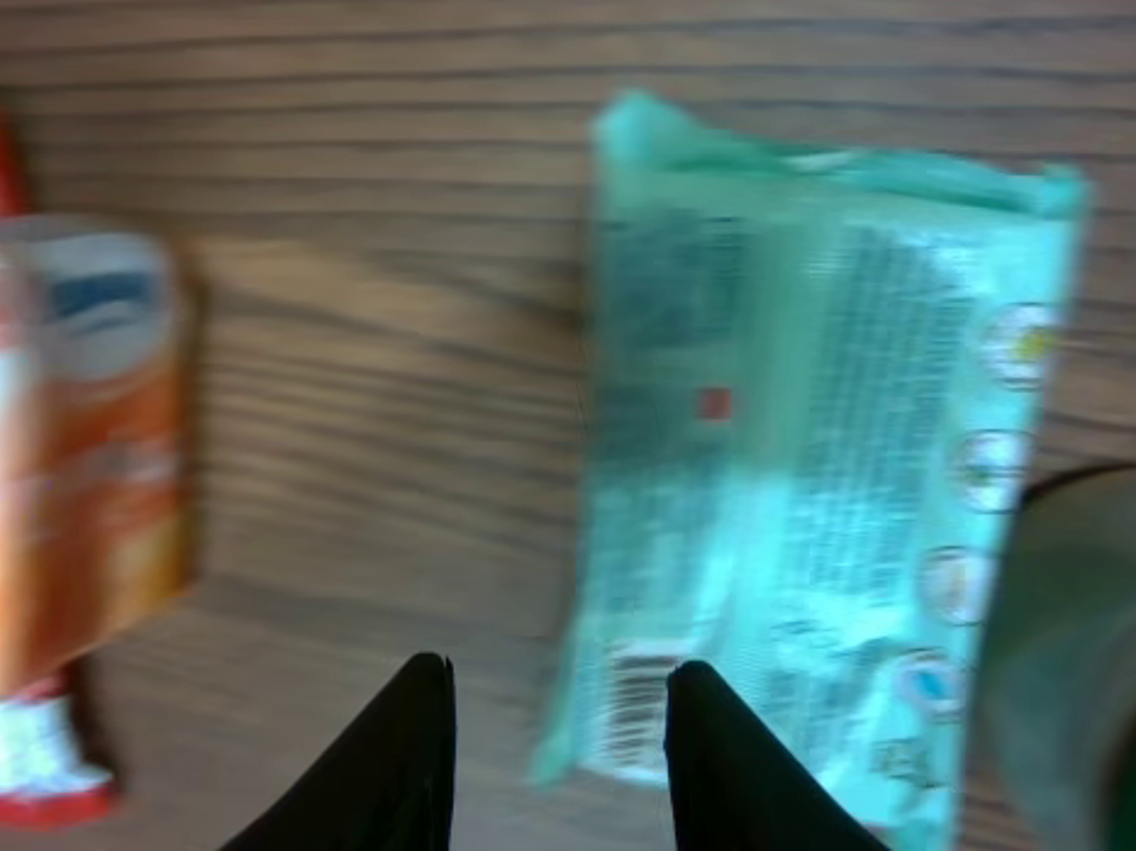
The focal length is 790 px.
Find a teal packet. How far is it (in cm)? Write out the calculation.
Location: (832, 281)
Endpoints: (590, 439), (1008, 513)
Apparent size = sqrt((1008 - 590)^2 + (513 - 439)^2) = 424 px
Actual size: about 6.5 cm
Depth = focal length * actual size / apparent size = 790 * 6.5 / 424 = 12.1 cm
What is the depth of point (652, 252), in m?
0.13
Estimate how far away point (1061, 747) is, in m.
0.10
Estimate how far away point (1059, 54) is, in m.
0.14
